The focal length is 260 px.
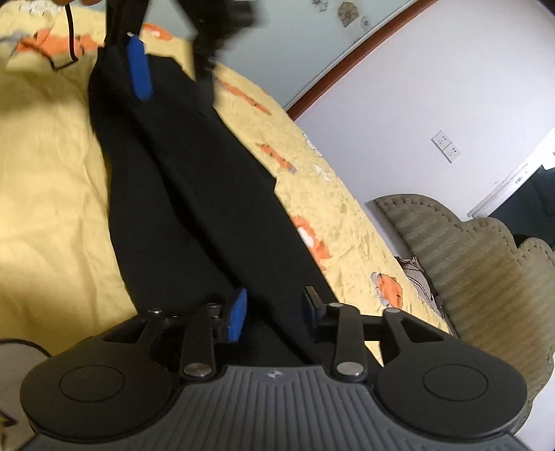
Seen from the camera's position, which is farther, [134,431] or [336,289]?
[336,289]

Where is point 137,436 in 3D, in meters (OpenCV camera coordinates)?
(-0.026, 0.037, 0.032)

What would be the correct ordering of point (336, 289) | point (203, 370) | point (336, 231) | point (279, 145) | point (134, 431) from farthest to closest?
point (279, 145), point (336, 231), point (336, 289), point (203, 370), point (134, 431)

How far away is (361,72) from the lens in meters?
1.347

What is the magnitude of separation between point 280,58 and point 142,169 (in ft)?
4.234

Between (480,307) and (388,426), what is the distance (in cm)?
158.6

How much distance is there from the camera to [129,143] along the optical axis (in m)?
0.173

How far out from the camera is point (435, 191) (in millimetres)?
1236

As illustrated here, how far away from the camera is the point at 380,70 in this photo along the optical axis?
128.6 centimetres

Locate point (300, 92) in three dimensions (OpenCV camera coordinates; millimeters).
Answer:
(155, -926, 1478)

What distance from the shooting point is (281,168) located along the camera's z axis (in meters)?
0.447

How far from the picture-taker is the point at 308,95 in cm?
149.1

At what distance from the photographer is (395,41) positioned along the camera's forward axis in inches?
47.08

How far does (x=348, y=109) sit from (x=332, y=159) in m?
0.342

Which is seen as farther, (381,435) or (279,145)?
(279,145)

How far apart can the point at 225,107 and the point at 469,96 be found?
150.2 centimetres

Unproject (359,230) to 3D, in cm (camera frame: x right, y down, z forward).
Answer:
(19.1, -1.4, 57.5)

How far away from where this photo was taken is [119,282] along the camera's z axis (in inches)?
5.14

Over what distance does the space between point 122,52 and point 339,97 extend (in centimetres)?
157.5

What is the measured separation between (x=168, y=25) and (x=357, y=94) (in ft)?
3.842

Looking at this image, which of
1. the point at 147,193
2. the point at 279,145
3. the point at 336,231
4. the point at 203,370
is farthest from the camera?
the point at 279,145

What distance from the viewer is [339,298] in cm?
30.1
